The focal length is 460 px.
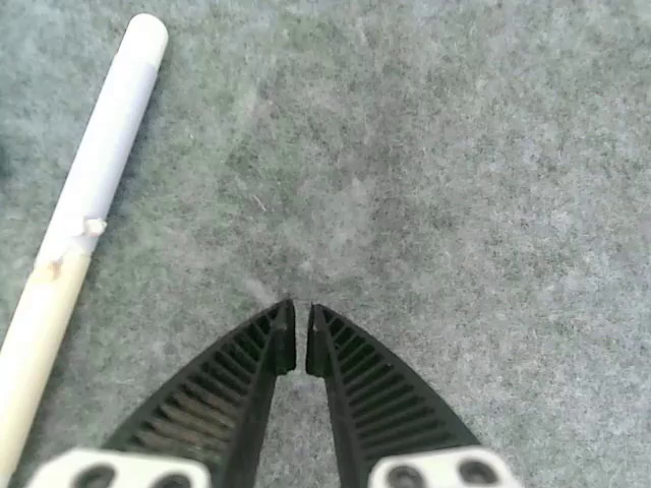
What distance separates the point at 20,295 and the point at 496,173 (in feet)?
0.522

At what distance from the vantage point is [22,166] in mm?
129

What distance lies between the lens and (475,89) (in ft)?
0.572

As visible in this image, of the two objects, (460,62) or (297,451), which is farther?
(460,62)

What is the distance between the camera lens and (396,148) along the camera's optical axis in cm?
16.2

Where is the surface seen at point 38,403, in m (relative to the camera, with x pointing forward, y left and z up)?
(0.118, 0.076, -0.041)

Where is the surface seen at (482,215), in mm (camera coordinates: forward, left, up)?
(169, -54, 11)

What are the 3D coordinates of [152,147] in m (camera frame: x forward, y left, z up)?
(0.138, 0.055, 0.029)

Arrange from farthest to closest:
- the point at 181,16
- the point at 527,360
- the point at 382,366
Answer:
the point at 527,360
the point at 181,16
the point at 382,366

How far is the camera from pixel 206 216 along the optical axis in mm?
140

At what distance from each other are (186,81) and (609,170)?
0.166 metres

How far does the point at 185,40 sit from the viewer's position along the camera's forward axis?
145 mm

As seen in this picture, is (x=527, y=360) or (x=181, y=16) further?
(x=527, y=360)

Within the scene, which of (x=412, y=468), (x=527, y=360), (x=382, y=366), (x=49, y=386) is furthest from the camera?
(x=527, y=360)

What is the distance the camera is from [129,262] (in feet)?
0.434

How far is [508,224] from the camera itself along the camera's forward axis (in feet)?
0.563

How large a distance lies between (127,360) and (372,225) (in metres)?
0.085

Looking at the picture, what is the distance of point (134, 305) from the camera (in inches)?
5.18

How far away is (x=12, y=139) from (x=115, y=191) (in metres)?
0.031

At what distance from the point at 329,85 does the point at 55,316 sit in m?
0.108

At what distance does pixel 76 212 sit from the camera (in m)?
0.121

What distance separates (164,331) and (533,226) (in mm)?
136

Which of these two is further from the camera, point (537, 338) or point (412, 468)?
point (537, 338)
